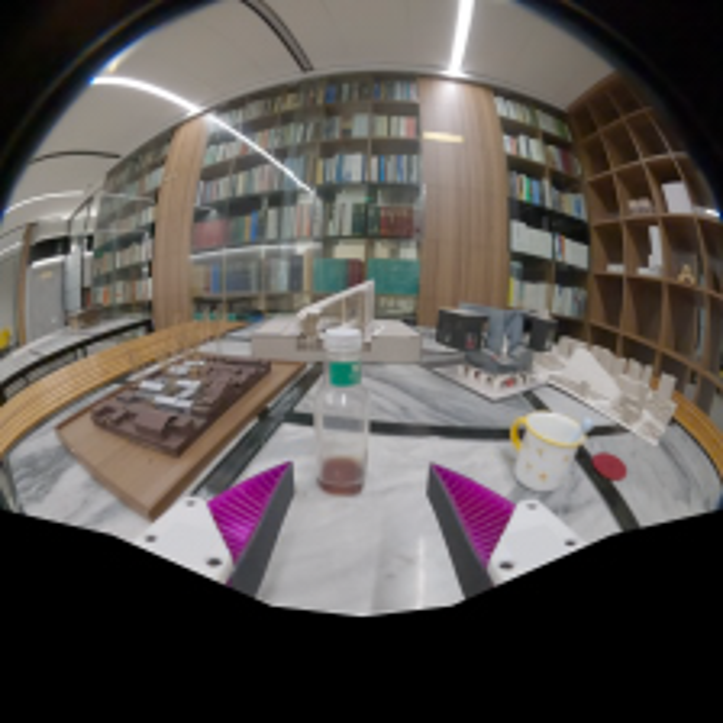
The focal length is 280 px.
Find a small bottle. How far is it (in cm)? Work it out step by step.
Position in the image: (343, 401)
Endpoints: (317, 409), (366, 409)
Span in the image = 366 − 317 = 49 px
Physical span ≈ 5.2 cm
Depth = focal length × physical span ÷ span in the image = 280 × 5.2 ÷ 49 = 29.7 cm
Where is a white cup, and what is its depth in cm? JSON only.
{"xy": [547, 456], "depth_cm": 29.7}
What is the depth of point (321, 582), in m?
0.20
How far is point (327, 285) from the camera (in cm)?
231.9
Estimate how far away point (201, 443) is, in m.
0.38
